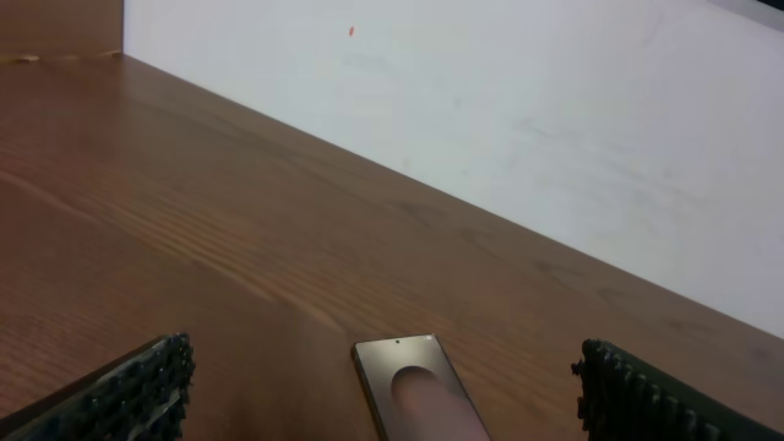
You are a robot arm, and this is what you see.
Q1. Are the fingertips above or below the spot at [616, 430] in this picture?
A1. above

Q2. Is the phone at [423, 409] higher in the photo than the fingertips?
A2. no

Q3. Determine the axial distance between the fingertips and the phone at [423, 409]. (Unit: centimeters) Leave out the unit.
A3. 12.3

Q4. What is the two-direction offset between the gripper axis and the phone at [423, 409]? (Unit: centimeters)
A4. right: 2.1, then down: 17.2

